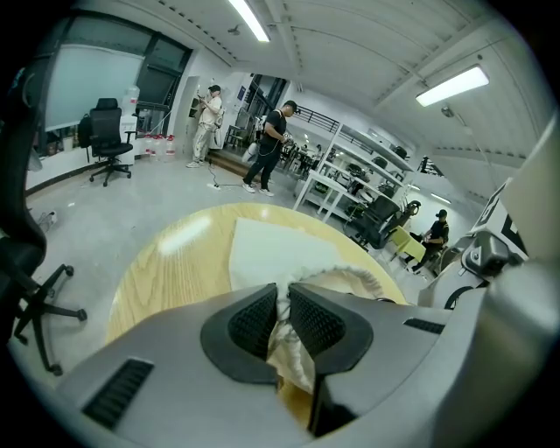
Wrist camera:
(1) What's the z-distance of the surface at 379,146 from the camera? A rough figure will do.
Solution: ~2.2 m.
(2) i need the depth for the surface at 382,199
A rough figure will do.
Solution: ~2.0 m.
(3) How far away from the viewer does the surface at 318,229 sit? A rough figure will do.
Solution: ~0.4 m.
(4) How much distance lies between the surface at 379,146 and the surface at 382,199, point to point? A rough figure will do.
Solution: ~1.2 m.
